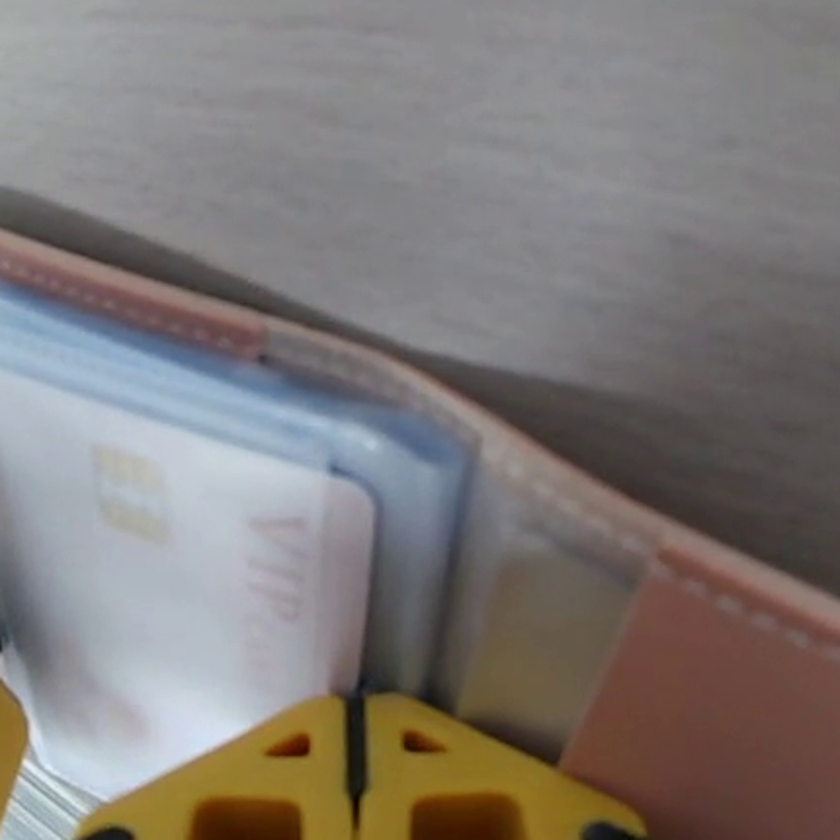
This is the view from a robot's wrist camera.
If the card holder at (809,755) must leave the photo by the nearest side, which way does it travel, left or right?
right
Does moving the card holder at (809,755) to the image centre require increasing its x-coordinate?
no
